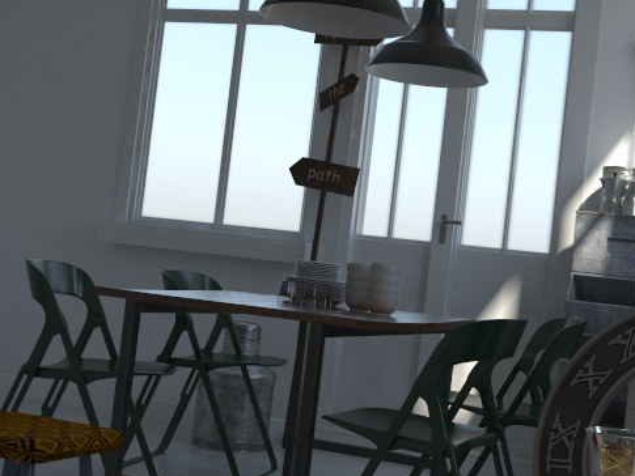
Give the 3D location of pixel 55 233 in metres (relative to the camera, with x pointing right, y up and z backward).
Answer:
(-1.76, 0.03, -7.96)

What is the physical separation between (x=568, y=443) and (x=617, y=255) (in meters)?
2.00

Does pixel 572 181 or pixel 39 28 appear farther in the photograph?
pixel 39 28

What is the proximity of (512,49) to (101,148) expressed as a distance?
2.85 meters

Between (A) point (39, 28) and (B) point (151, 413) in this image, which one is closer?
(B) point (151, 413)

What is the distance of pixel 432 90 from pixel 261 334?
1.84m

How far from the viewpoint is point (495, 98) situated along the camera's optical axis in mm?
6807

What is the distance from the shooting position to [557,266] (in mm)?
6510

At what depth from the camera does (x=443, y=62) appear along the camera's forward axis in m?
5.69

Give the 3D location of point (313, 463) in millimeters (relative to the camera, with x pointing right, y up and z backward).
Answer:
(-18, -1250, -6466)

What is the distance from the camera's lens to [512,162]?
672cm

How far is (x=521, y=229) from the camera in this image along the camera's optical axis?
263 inches

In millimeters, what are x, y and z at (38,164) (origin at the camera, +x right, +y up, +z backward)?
(-1893, 506, -8054)

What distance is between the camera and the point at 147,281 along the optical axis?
7.64 meters

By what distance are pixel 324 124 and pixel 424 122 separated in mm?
638

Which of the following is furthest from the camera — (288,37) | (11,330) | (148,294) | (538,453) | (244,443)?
(11,330)

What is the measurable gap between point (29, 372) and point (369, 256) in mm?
2784

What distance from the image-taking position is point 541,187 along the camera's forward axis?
666 centimetres

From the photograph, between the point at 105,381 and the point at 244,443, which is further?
the point at 105,381

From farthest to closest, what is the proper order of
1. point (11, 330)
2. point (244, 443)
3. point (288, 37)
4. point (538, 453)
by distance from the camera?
point (11, 330), point (288, 37), point (244, 443), point (538, 453)

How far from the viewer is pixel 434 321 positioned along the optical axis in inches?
190

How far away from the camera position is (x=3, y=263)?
320 inches

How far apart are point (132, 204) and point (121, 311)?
71cm
